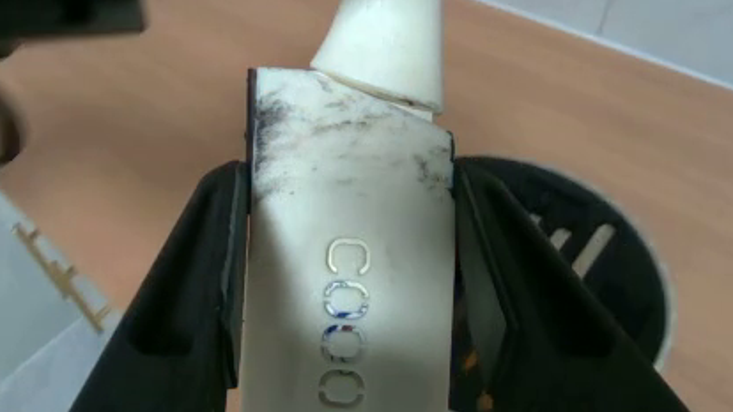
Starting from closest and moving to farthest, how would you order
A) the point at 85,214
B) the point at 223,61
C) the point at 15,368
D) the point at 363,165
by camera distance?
the point at 363,165, the point at 85,214, the point at 223,61, the point at 15,368

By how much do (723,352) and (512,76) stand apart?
14.41 inches

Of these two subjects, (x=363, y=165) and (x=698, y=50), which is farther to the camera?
(x=698, y=50)

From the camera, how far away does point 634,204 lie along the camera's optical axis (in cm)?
54.9

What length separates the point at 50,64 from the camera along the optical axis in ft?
2.459

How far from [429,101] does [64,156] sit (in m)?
0.588

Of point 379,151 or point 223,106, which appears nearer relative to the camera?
point 379,151

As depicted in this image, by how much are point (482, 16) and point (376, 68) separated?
683mm

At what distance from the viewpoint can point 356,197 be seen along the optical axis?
0.134 meters

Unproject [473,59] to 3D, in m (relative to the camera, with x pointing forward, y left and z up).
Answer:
(0.722, -0.129, 0.181)

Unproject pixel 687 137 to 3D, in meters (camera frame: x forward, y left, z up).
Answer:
(0.614, -0.322, 0.070)

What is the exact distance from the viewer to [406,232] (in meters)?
0.136

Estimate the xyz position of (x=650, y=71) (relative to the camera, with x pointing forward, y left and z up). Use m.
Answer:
(0.691, -0.323, 0.155)

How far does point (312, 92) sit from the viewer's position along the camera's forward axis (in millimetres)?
148

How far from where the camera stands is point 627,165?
0.585m

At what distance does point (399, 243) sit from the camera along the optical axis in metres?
0.136

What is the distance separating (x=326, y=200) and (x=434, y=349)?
1.62 inches

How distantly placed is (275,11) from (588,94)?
439mm

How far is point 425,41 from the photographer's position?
152 mm

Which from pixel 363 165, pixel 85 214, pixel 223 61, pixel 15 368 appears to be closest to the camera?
pixel 363 165

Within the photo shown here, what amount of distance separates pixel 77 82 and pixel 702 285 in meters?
0.723

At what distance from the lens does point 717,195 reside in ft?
1.838

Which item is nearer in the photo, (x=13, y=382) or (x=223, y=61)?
(x=223, y=61)
